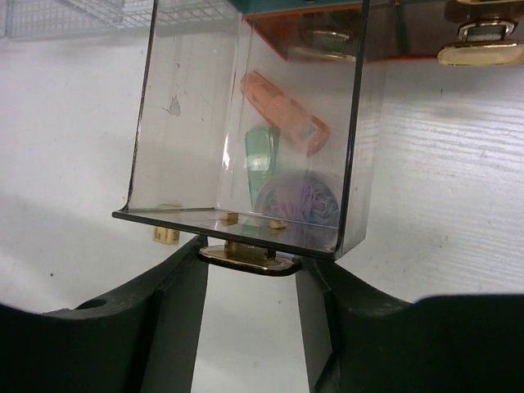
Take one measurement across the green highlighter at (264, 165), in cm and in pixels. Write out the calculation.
Real size ~ 2.4 cm
Endpoints: (247, 165), (276, 165)
Size in pixels = 276 - 247 = 29 px
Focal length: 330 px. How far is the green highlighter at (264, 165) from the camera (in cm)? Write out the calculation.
Distance = focal length * real size / size in pixels = 330 * 2.4 / 29 = 27.3 cm
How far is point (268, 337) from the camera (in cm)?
26.3
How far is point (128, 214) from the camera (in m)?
0.121
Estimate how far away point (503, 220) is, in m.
0.191
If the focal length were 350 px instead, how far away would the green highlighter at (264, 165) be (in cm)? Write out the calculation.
Distance = focal length * real size / size in pixels = 350 * 2.4 / 29 = 29.0 cm
